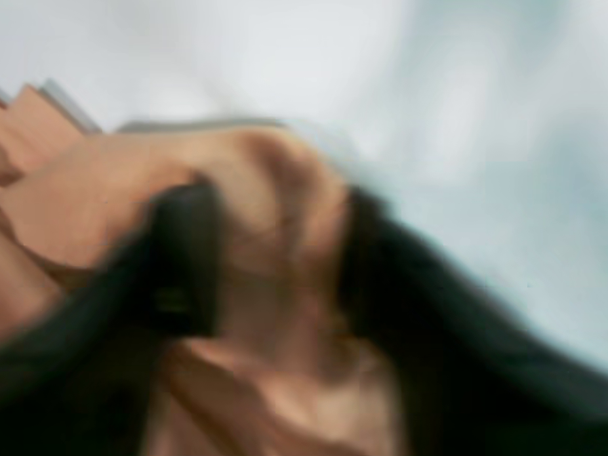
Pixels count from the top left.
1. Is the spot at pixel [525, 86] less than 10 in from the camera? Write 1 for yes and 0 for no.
1
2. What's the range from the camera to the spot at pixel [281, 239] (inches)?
4.0 in
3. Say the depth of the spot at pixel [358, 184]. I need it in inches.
4.3 in
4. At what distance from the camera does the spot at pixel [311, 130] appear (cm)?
11.4 cm
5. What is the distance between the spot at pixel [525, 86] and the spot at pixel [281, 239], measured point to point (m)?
0.082 m
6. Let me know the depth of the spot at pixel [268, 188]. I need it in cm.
10.1 cm
